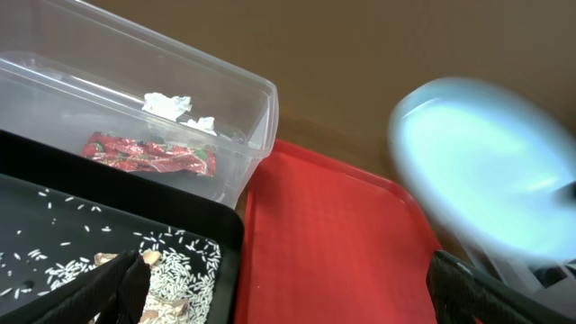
Q1. In a straight line, how far is the red tray at (340, 243) from the fingertips?
A1. 283 millimetres

